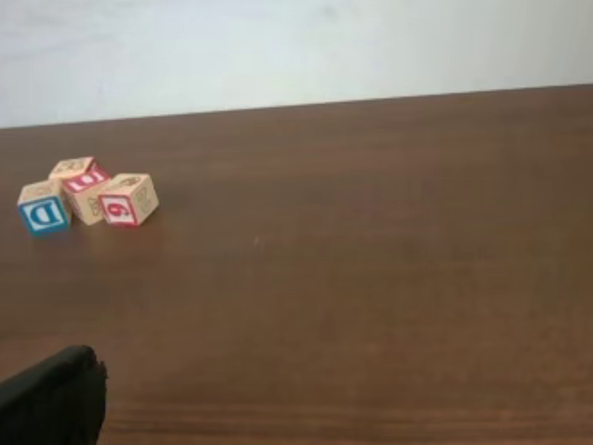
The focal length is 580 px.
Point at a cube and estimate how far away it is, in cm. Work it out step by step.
Location: (129, 201)
Opposite edges: (128, 174), (128, 226)
Apparent span = 226 - 174 = 52 px
Actual span ≈ 4.1 cm
Distance = focal length · actual span / apparent span = 580 · 4.1 / 52 = 45.7 cm
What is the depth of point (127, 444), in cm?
28.5
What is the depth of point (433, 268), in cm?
37.6
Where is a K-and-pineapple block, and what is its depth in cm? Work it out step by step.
Location: (47, 215)
Opposite edges: (37, 182), (50, 231)
Apparent span = √((50 - 37)² + (231 - 182)²) = 51 px
Actual span ≈ 4.0 cm
Distance = focal length · actual span / apparent span = 580 · 4.0 / 51 = 45.5 cm
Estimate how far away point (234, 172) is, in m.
0.517
